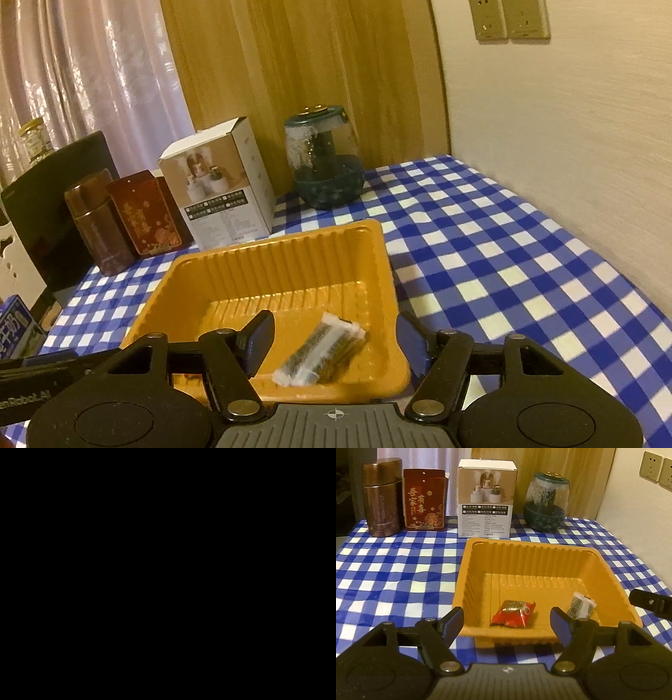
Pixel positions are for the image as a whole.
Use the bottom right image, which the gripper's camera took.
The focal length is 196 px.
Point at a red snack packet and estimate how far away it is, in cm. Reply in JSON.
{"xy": [514, 613], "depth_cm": 27.7}
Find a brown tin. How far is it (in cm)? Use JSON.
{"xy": [381, 499], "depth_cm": 38.2}
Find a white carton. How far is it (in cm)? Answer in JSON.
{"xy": [486, 497], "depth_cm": 43.6}
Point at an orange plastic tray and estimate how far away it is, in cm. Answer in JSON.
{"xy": [531, 556], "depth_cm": 38.2}
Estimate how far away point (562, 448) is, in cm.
53.1
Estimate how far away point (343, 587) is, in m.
0.28
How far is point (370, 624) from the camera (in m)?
0.24
